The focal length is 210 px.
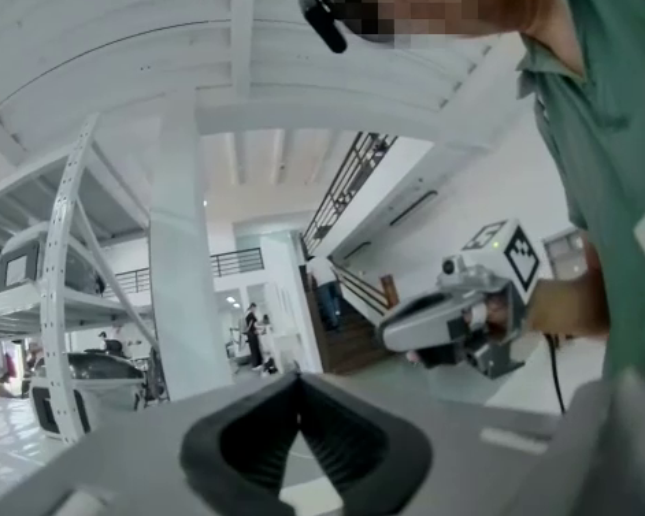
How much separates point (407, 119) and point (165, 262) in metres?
2.231

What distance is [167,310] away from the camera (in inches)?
26.18

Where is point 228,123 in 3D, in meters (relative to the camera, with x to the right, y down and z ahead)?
(-0.651, -0.997, 1.288)

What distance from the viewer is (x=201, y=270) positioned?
76.9cm

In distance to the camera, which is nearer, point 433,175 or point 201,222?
point 201,222

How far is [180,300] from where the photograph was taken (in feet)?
2.272

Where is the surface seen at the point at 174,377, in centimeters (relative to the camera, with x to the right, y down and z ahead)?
(-55.1, 45.1, 59.0)

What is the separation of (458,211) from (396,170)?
4.484 ft

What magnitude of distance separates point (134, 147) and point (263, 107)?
3.223 ft

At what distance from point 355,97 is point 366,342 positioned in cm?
353.4

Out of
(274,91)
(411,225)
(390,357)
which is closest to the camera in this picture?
(274,91)

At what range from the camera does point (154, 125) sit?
3.291 ft

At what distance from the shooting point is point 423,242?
410.0cm

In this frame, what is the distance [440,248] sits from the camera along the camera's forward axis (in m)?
3.776

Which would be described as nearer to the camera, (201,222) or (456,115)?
(201,222)

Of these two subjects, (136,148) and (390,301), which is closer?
(136,148)

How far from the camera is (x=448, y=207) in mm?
3491

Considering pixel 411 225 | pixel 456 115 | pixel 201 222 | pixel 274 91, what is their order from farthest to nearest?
pixel 411 225, pixel 456 115, pixel 274 91, pixel 201 222

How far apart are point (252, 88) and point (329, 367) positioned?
11.103 feet

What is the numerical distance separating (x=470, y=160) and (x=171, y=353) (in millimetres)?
4204

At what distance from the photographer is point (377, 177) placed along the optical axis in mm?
3354

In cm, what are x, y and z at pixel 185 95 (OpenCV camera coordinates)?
(-90.1, -117.7, 107.4)

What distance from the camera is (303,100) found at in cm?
137.6
